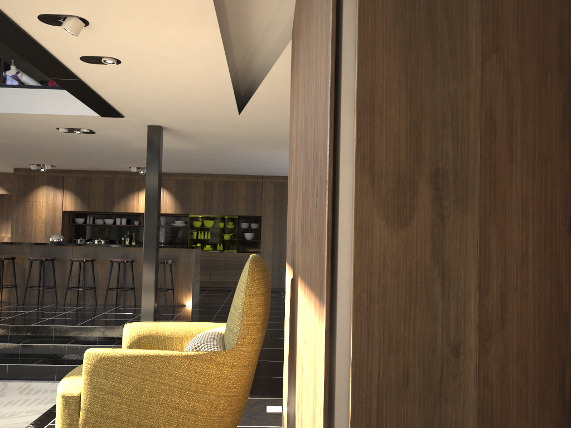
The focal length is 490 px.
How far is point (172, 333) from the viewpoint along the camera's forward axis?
2.86 metres

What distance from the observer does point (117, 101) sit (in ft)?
18.3

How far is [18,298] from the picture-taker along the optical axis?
850 cm

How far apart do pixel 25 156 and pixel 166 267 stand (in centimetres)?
379

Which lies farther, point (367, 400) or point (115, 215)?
point (115, 215)

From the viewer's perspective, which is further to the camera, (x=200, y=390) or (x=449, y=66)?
(x=200, y=390)

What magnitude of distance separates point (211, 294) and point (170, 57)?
6.94 meters

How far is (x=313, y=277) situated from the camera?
1484 mm

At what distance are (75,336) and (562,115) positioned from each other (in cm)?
645

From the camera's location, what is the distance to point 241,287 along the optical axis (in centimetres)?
235

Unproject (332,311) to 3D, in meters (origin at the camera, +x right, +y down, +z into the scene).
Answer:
(0.12, 0.23, 1.28)

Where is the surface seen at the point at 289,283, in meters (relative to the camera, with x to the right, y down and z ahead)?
(0.02, 0.38, 3.02)

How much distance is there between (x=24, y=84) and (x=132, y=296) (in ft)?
66.0

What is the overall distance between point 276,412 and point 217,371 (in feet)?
4.46

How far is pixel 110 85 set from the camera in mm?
4976

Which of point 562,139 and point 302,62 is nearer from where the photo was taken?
point 562,139

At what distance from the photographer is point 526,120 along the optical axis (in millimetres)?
1202

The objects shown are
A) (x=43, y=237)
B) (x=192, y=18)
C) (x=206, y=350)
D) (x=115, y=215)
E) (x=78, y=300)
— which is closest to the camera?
(x=206, y=350)

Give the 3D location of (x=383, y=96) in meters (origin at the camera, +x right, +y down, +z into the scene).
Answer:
(0.24, -0.30, 1.19)

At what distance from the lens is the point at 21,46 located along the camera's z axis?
3.95 meters

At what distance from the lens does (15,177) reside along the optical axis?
37.5 feet

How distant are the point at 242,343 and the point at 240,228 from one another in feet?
32.0

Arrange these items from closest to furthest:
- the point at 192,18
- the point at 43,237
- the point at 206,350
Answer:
the point at 206,350
the point at 192,18
the point at 43,237
